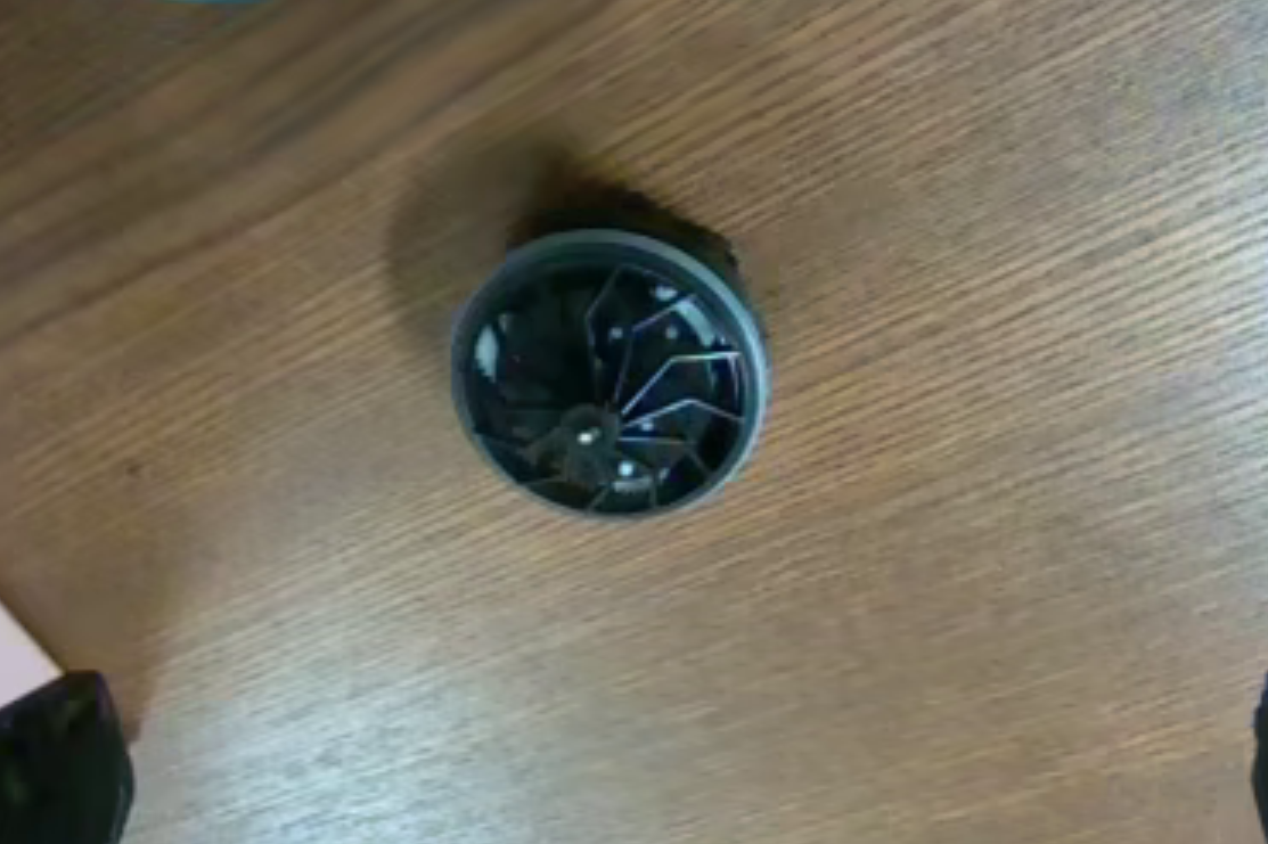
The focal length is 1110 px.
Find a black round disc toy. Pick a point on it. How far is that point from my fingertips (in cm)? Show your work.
Where the fingertips would meet: at (657, 734), depth ≈ 9.5 cm
Black round disc toy: at (606, 353), depth ≈ 17.6 cm
Forward = object depth - fingertip depth = 17.6 - 9.5 = 8.1 cm
Right of the fingertips ≈ -0.8 cm
Down from the fingertips ≈ -3.1 cm
Total distance = √(forward² + right² + down²) = √(8.1² + (-0.8)² + (-3.1)²) = 8.7 cm
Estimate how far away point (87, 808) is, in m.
0.092
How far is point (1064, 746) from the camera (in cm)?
22.9
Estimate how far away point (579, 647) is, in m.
0.234
